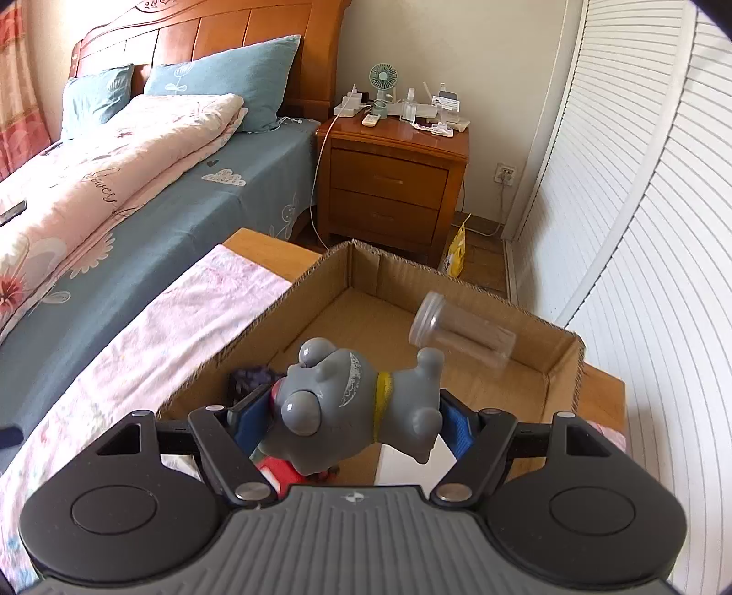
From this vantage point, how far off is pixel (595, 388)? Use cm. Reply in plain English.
Somewhere near 30.7 cm.
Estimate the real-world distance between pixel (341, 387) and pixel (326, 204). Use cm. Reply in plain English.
111.3 cm
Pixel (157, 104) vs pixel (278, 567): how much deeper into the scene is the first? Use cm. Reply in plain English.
It's 82.2 cm farther away.
